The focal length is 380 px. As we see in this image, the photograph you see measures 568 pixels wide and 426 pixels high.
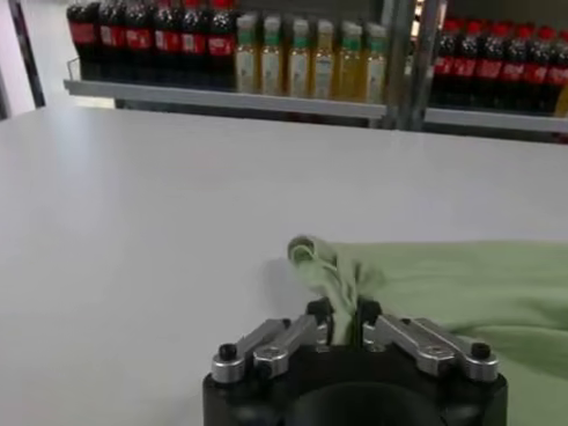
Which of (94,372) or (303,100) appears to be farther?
(303,100)

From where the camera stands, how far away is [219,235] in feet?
1.023

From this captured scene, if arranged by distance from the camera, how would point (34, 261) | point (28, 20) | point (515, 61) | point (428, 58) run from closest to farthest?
point (34, 261), point (428, 58), point (515, 61), point (28, 20)

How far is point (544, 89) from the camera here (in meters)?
1.058

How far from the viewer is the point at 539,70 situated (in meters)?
1.029

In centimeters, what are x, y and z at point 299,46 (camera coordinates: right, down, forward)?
(4.4, -45.2, 104.7)

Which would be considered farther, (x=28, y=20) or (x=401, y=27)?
(x=28, y=20)

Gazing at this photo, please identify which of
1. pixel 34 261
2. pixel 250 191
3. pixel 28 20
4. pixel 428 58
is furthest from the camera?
pixel 28 20

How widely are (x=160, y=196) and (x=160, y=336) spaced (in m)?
0.175

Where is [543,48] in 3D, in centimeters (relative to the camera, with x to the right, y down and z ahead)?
(73.0, -46.4, 101.0)

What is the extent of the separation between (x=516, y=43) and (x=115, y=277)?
1190 mm

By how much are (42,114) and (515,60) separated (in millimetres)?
1132

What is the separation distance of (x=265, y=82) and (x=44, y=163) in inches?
30.05

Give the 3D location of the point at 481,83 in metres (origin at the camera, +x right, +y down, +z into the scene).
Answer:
(0.574, -0.374, 1.059)

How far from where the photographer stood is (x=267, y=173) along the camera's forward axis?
0.423m

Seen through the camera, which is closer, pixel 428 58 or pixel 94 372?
pixel 94 372

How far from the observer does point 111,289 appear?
251 millimetres

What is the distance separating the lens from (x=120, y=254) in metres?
0.285

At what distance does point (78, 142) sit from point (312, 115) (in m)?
0.920

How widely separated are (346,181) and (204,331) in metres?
0.246

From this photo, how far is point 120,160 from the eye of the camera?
431 millimetres

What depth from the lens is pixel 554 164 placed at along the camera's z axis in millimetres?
489

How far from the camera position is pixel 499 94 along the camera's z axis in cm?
107.1
